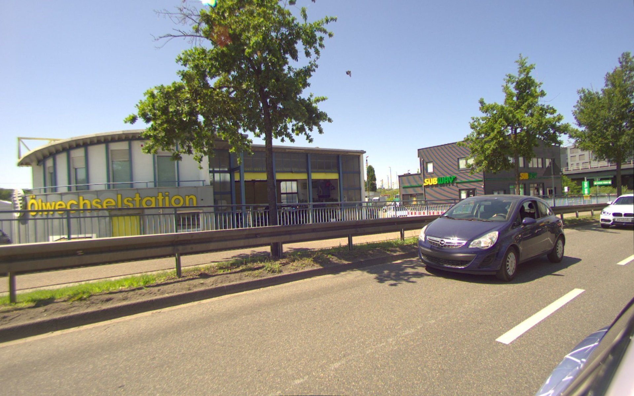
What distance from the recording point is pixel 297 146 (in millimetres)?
24160

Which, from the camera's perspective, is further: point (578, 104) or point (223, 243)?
point (578, 104)

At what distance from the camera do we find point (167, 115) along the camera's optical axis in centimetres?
677

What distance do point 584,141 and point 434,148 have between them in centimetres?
1531

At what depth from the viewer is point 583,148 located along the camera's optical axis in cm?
2205

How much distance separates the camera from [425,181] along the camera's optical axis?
3681 centimetres

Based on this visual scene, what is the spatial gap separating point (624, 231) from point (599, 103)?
11.9m

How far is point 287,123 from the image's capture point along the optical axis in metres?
8.75

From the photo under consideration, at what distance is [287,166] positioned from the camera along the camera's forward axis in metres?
24.2

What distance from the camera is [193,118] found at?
6.19 metres

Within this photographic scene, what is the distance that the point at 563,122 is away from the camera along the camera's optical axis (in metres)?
14.1

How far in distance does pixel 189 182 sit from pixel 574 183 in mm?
86360

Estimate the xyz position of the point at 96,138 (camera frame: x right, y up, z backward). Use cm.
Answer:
(-1136, 282, -1725)

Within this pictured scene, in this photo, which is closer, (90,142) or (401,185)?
(90,142)

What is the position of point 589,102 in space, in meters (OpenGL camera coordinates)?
(16.92, 5.37, -20.04)

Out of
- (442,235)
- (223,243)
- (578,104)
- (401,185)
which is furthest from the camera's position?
(401,185)

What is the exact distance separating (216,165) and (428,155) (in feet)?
80.4

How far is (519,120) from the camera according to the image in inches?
538

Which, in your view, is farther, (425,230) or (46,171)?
(46,171)

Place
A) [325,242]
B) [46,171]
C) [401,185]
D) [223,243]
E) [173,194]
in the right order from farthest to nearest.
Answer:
1. [401,185]
2. [46,171]
3. [173,194]
4. [325,242]
5. [223,243]

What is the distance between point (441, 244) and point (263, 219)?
22127 millimetres

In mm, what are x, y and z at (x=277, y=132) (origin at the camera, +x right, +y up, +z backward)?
(-930, 1558, -8623)

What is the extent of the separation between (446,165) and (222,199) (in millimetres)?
24111
